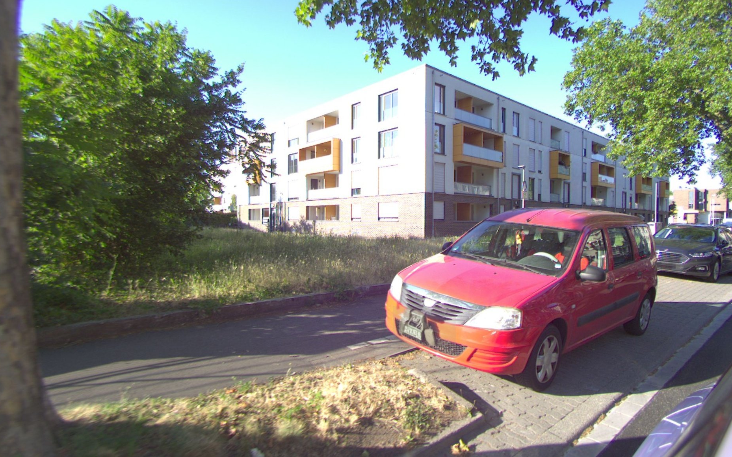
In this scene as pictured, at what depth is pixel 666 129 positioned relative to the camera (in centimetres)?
2121

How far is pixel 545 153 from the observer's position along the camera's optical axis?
41843 millimetres

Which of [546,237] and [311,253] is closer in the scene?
[546,237]

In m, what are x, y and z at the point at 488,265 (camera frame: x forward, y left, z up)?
(4.02, -1.26, -0.37)

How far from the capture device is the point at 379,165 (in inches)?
1298

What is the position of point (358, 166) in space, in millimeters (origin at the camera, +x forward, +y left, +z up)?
(35021, 706, 5390)

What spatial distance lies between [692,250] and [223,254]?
42.3 ft

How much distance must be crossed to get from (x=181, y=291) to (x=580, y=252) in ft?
19.4

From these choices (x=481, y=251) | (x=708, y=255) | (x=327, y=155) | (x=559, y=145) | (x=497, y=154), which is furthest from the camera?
(x=559, y=145)

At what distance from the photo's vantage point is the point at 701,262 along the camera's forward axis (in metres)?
10.2

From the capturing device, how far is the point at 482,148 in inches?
1280

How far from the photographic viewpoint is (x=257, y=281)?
699 cm

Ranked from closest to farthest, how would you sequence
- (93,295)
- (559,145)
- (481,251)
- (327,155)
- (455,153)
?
(481,251) → (93,295) → (455,153) → (327,155) → (559,145)

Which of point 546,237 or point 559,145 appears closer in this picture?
point 546,237

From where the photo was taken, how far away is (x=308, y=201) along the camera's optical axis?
4129cm

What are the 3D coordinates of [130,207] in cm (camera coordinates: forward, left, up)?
(898, 545, 47)

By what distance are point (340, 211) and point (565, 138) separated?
1092 inches

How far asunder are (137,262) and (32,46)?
29.5 ft

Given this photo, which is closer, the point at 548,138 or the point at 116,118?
the point at 116,118

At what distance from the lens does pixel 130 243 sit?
33.5 feet

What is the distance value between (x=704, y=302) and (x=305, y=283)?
750cm

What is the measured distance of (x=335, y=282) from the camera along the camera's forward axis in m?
7.42

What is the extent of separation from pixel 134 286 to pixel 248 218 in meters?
47.1
